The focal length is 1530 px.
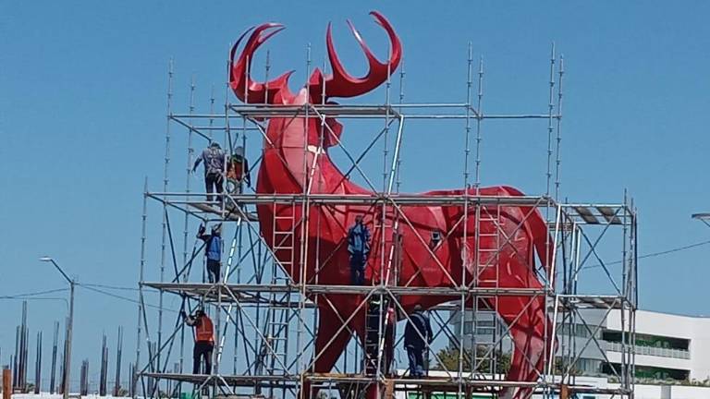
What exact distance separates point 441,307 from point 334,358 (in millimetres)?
2867

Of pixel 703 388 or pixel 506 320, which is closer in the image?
pixel 506 320

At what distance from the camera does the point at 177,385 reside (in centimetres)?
3512

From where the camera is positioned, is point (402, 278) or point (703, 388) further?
point (703, 388)

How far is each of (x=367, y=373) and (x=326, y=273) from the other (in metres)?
2.46

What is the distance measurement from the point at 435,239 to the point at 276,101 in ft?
15.8

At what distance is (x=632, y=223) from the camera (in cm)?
3581

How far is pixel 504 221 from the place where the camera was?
3447 centimetres

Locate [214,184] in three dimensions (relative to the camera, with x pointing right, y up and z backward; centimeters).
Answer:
(-316, 34, -3466)

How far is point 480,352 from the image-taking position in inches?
1793

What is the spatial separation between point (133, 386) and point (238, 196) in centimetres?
647

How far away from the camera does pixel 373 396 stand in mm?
33281

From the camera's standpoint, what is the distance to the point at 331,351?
1371 inches

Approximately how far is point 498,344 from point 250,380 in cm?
551

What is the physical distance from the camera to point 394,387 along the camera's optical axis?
33875 mm

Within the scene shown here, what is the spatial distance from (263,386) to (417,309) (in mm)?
3859

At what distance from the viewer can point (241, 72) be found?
35375mm

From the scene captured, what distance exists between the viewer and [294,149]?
34656mm

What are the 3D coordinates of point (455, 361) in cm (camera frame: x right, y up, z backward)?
(412, -666, -6300)

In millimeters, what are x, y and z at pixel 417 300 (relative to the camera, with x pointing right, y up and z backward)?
(1400, -2270, -34406)
